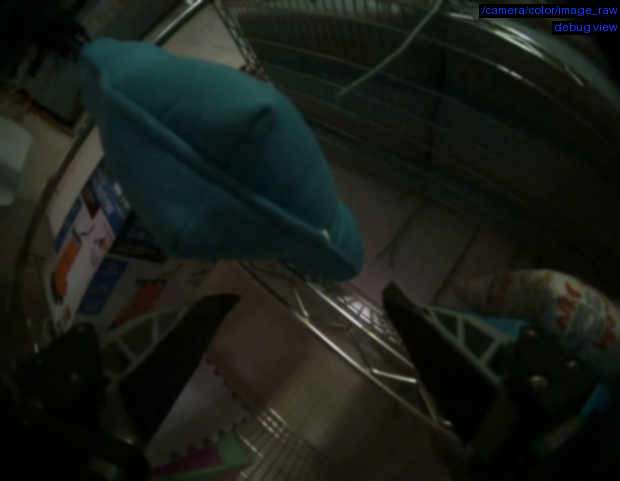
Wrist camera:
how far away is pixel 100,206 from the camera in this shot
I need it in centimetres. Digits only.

34.3

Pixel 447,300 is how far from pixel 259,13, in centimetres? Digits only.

85.3

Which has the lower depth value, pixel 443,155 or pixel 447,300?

pixel 443,155

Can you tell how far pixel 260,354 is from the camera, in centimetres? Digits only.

66.5

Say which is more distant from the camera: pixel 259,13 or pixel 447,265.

pixel 447,265

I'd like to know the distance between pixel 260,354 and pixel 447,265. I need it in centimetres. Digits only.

61.1

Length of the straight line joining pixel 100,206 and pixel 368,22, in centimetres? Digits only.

51.7

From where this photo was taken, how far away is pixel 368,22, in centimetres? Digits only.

30.8

